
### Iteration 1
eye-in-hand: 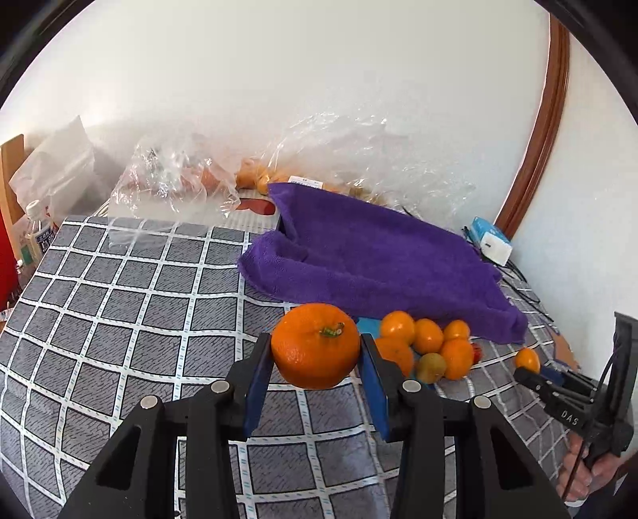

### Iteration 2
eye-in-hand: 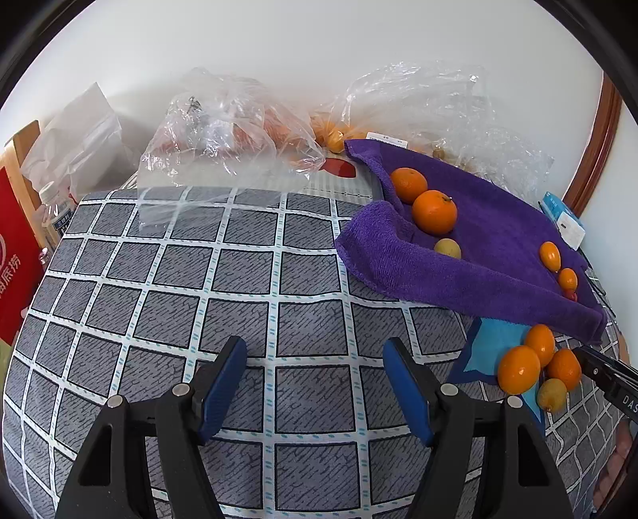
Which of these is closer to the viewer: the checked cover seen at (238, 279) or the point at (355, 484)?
The point at (355, 484)
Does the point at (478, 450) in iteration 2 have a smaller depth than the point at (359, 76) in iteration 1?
Yes
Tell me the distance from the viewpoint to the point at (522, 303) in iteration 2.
Approx. 13.8 centimeters
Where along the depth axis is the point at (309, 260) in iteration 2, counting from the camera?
Approx. 16.1 centimeters
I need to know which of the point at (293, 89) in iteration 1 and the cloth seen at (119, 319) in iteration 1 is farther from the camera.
The point at (293, 89) in iteration 1
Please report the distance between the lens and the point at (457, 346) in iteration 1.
Approx. 18.7 centimeters
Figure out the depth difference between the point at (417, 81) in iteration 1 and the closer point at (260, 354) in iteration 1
Approx. 26.3 centimeters
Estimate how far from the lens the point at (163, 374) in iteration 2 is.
Approx. 10.0 centimeters
